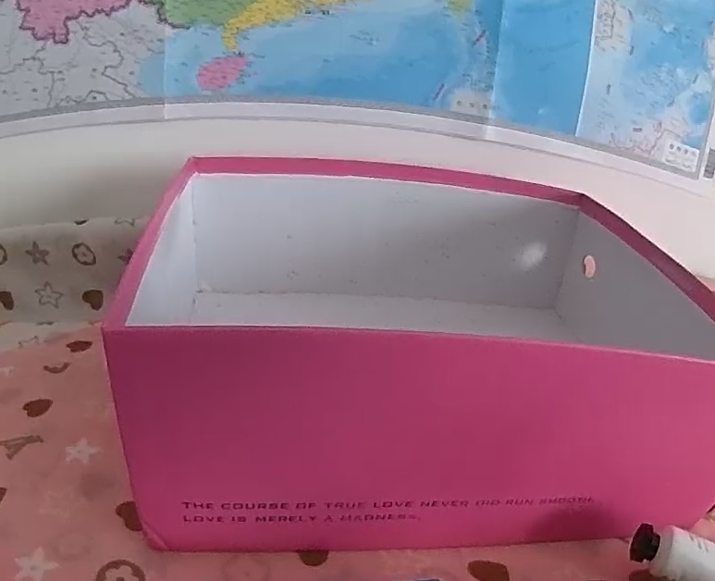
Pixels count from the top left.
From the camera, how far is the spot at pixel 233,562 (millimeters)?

About 207mm.

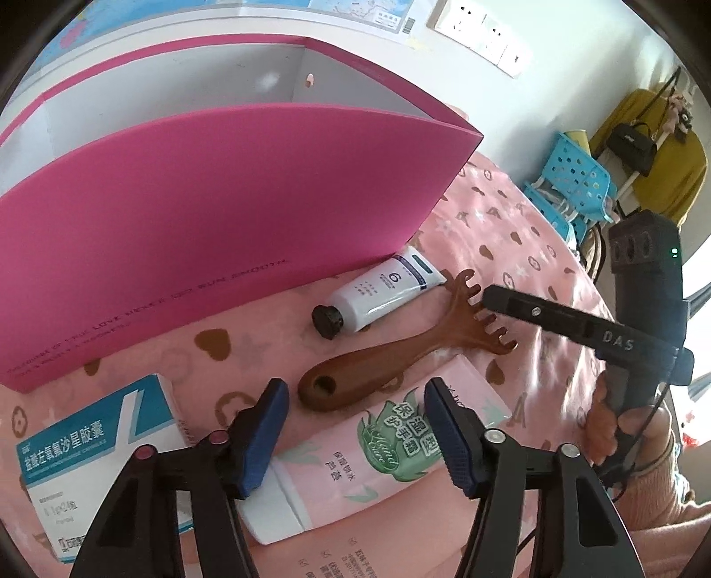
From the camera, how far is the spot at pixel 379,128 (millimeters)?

About 80mm.

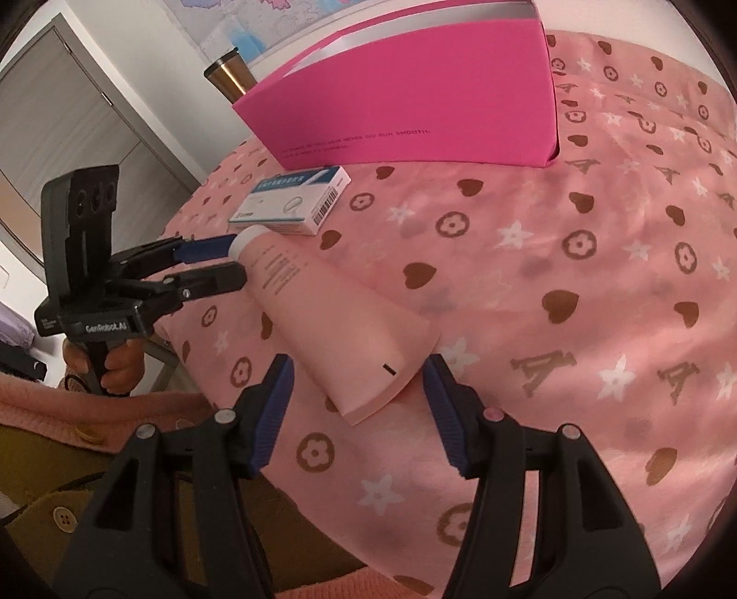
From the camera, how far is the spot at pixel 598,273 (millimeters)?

About 102mm.

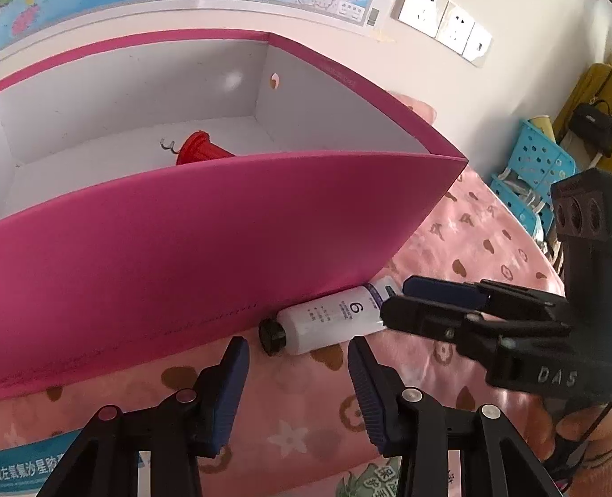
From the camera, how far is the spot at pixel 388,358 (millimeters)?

About 149mm.

